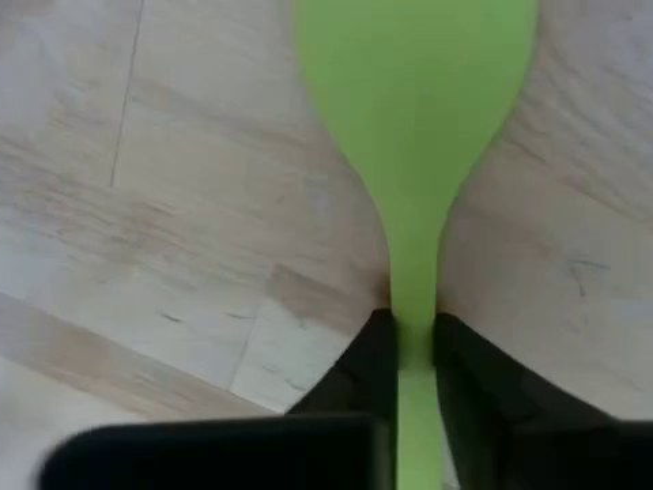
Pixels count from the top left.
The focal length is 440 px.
- fingertip-to-green spoon @ <415, 63> distance: 2.5 inches.
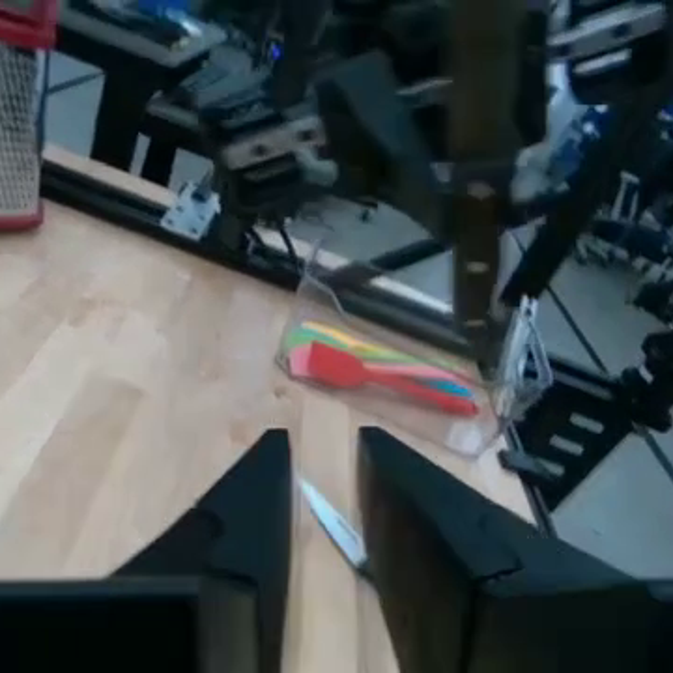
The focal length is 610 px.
- fingertip-to-blade @ <346, 539> distance: 14.2 inches.
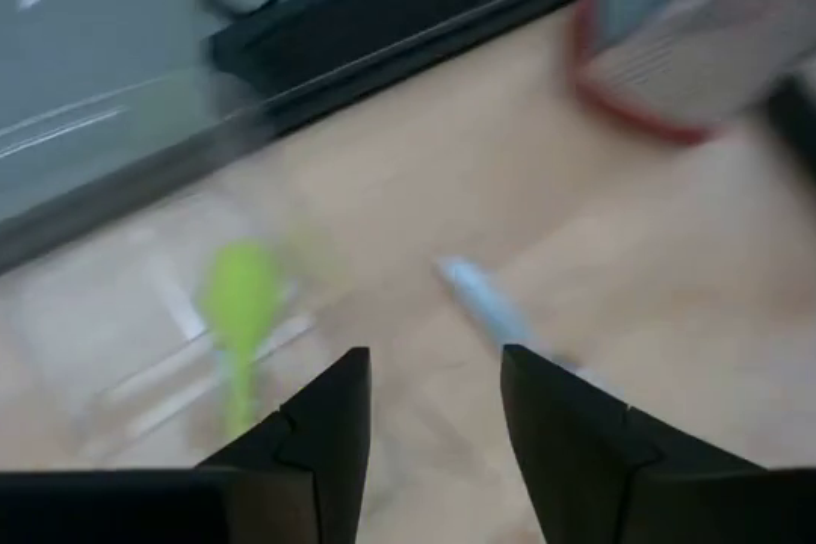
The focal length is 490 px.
- fingertip-to-green spoon @ <239, 302> distance: 8.4 inches.
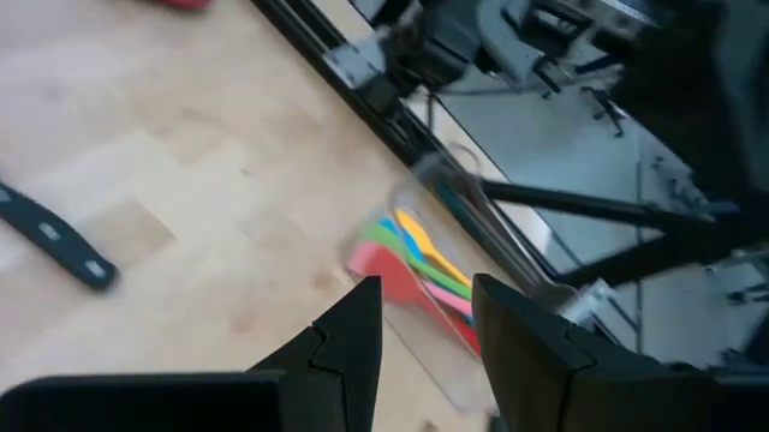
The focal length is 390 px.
- fingertip-to-black-handled steel knife @ <28, 216> distance: 11.0 inches.
